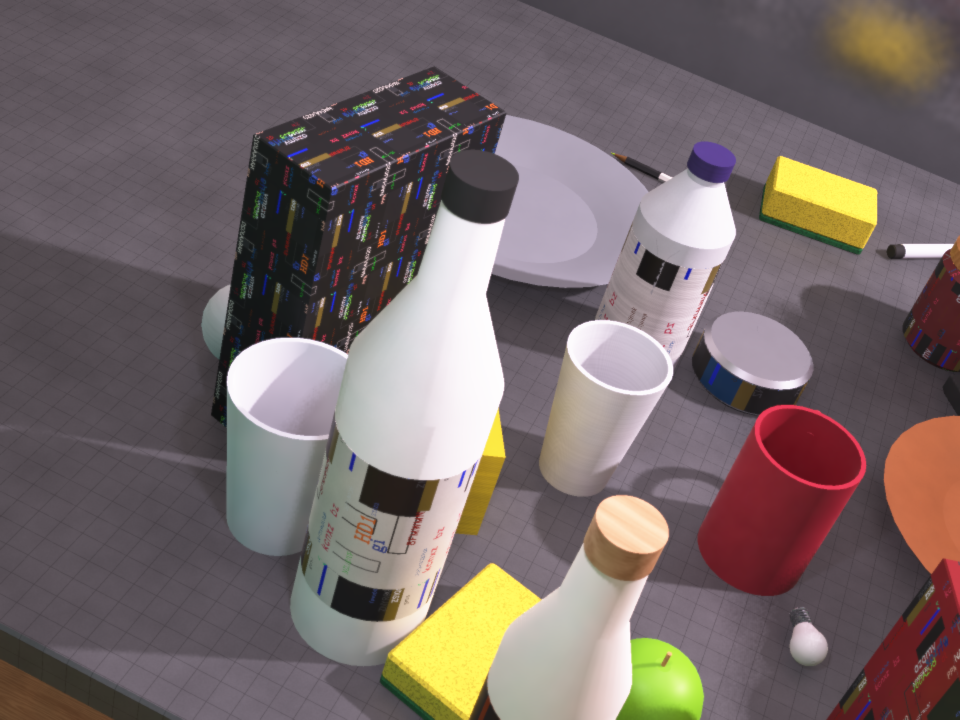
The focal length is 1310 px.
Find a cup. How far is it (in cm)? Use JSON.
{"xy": [597, 408], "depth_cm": 79.3}
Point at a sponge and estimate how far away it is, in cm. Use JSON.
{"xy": [819, 205], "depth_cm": 114.6}
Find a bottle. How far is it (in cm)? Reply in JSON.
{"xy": [407, 433], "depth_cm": 59.9}
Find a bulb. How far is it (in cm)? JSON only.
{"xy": [806, 639], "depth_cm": 78.0}
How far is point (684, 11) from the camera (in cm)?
132.6
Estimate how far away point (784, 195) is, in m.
1.15
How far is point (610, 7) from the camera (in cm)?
135.3
